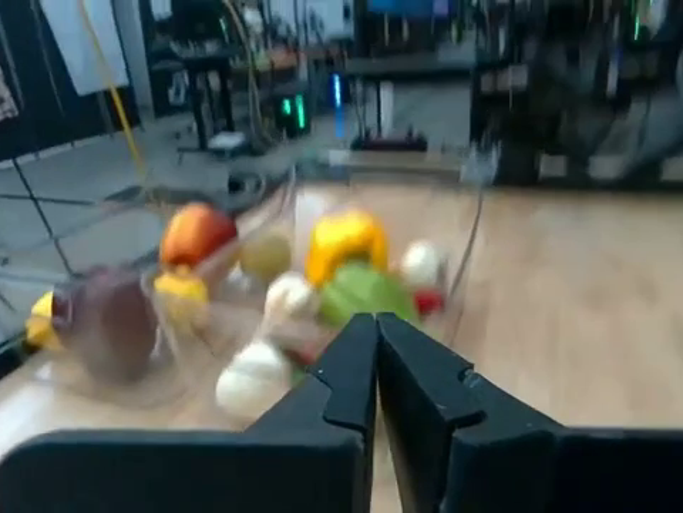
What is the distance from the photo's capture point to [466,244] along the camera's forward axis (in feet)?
1.718

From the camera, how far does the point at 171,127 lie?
508.1 cm

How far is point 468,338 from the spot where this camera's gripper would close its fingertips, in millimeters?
276

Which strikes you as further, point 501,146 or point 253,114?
point 253,114

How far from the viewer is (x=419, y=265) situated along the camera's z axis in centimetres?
40.8

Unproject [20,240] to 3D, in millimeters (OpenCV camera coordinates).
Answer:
(-2074, -106, 2906)

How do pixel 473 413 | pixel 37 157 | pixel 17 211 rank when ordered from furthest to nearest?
pixel 37 157
pixel 17 211
pixel 473 413

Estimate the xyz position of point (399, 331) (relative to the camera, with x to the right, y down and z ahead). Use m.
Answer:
(0.012, 0.015, 0.094)

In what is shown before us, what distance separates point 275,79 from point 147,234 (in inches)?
176.88

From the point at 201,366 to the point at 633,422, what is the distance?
29.7 centimetres

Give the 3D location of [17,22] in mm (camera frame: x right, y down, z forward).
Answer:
(-2794, -2019, 3887)

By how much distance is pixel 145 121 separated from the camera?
4996 mm

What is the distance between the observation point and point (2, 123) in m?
3.920

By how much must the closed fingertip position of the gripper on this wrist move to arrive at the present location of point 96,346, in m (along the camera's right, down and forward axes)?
(-0.176, 0.042, 0.200)

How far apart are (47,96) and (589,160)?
488.9 cm

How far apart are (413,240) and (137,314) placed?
0.322 m

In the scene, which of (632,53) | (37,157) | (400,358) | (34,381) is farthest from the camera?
(37,157)

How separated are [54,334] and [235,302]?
0.497 ft

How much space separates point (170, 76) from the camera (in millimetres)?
4759

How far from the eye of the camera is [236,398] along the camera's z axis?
27.9cm

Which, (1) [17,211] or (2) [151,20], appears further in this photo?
(2) [151,20]

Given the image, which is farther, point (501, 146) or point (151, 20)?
point (151, 20)

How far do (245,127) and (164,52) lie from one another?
3.551ft

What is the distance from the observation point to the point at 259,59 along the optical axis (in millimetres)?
4567

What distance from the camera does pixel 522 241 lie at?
0.521m

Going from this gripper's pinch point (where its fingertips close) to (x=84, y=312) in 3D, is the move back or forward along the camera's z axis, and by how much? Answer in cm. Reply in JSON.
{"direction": "forward", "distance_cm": 18.6}

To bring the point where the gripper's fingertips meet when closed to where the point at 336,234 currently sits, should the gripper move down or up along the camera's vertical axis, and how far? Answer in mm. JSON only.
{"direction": "up", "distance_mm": 39}
